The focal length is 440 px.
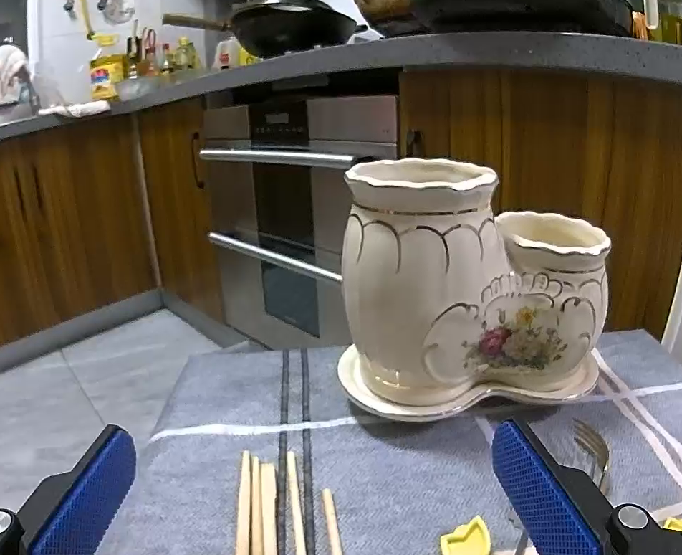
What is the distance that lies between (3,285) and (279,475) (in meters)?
1.352

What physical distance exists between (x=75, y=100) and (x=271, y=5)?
3.425 ft

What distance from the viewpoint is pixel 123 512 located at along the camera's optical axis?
195 mm

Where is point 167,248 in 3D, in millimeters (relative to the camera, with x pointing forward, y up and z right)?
(1400, 102, -580)

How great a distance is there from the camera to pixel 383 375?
0.258 meters

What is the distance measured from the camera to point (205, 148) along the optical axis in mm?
1048

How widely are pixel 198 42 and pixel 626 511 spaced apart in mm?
2047

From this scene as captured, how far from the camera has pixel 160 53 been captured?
151.4 centimetres

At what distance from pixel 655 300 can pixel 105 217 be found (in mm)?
1487

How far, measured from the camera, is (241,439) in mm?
259

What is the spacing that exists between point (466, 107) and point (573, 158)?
163mm

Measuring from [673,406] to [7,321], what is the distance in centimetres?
159.5

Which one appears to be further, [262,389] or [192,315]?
[192,315]

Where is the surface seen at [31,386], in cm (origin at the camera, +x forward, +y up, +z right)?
(108.4, -32.5, -94.9)

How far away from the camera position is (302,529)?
193 millimetres

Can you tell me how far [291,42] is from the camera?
43.87 inches

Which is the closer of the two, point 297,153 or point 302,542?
point 302,542

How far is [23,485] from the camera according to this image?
72.7 centimetres

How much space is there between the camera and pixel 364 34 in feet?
3.889

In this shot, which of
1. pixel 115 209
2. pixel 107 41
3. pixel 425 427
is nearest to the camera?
pixel 425 427

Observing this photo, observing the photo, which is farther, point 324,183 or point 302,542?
point 324,183

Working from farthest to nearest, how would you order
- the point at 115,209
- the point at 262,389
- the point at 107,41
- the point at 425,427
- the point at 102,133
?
1. the point at 107,41
2. the point at 115,209
3. the point at 102,133
4. the point at 262,389
5. the point at 425,427

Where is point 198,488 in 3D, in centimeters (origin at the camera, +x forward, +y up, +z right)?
(21.8, -11.8, -7.9)
